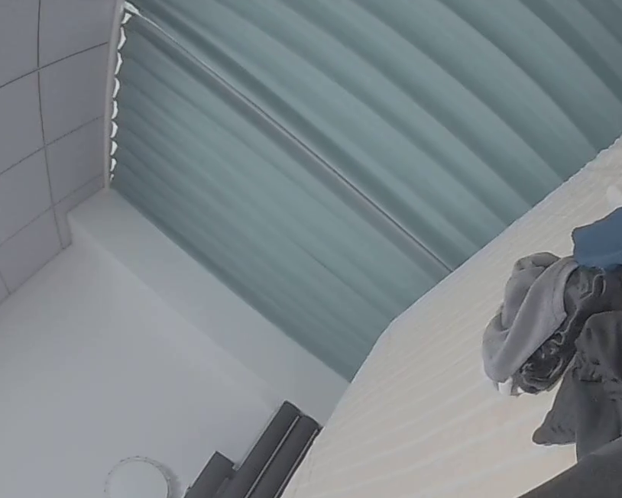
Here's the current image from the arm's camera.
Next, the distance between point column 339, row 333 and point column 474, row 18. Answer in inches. Just about 87.9 in.
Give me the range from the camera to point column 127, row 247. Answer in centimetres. It's roughly 334.3 cm from the lens.
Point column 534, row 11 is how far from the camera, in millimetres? Approximately 1266 mm.
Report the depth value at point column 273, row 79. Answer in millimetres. The camera is 2105 mm from point column 273, row 79.
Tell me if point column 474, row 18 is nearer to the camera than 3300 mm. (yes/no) Yes.
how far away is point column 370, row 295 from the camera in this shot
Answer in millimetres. It's roughly 2551 mm from the lens.
